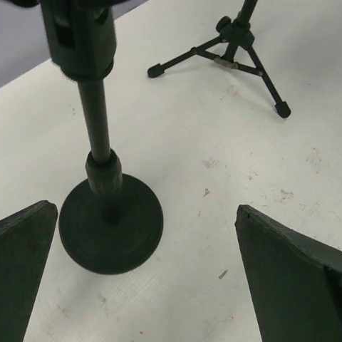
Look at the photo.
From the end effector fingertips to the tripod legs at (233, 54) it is 339 millimeters.
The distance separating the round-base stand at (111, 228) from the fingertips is 175 millimeters.
